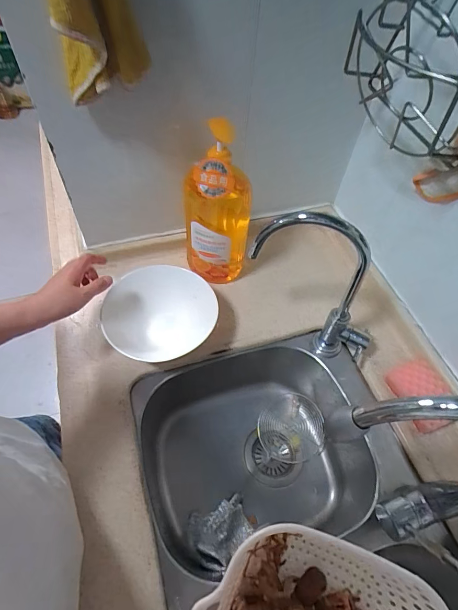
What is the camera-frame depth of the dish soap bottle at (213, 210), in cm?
58.2
